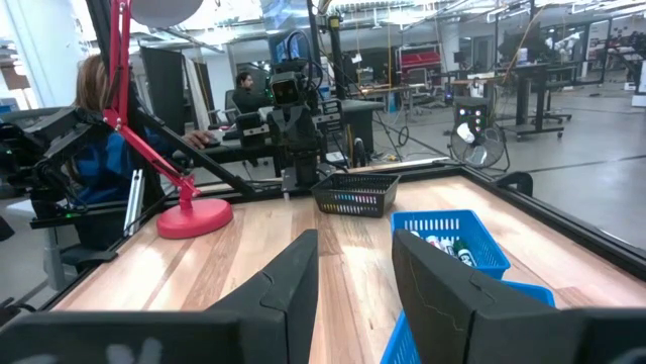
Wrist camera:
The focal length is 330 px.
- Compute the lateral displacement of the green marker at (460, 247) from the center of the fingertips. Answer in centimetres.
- Right: 17.2 centimetres.
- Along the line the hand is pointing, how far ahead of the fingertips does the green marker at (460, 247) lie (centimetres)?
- Around 28.7 centimetres.
